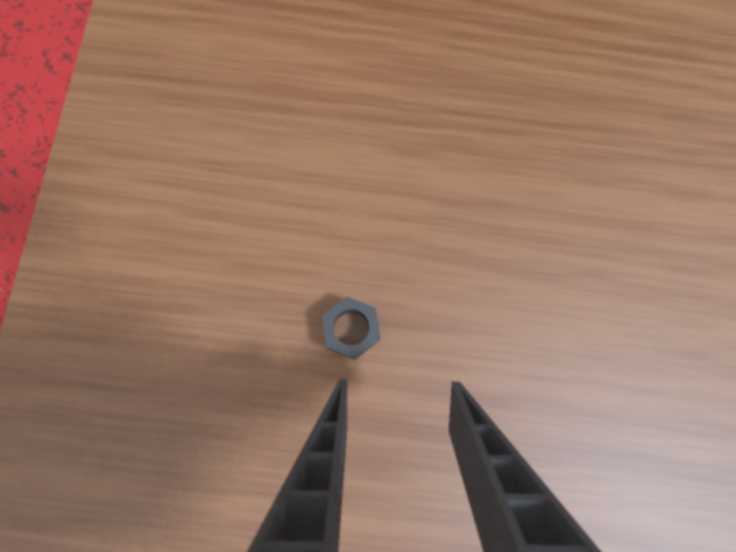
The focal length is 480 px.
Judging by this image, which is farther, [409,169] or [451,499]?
[409,169]

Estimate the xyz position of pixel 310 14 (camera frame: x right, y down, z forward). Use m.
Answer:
(-0.025, -0.112, 0.206)

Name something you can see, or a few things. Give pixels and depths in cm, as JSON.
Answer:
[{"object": "nut", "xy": [356, 310], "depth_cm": 16.9}]

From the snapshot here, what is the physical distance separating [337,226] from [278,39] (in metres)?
0.09

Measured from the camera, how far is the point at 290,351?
0.573ft

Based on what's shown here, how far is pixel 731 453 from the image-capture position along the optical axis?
0.570ft

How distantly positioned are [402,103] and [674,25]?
0.13 m

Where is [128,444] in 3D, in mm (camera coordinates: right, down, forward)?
(-83, 58, 166)

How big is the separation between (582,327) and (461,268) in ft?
0.17

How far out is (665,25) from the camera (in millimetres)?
213

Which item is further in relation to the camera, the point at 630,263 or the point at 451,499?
the point at 630,263

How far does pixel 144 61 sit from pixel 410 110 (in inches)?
4.39

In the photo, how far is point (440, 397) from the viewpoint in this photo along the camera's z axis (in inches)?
6.83

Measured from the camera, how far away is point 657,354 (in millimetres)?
180

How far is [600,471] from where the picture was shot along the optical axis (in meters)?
0.17

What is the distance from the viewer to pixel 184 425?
0.550 ft

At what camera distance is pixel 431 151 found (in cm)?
19.4
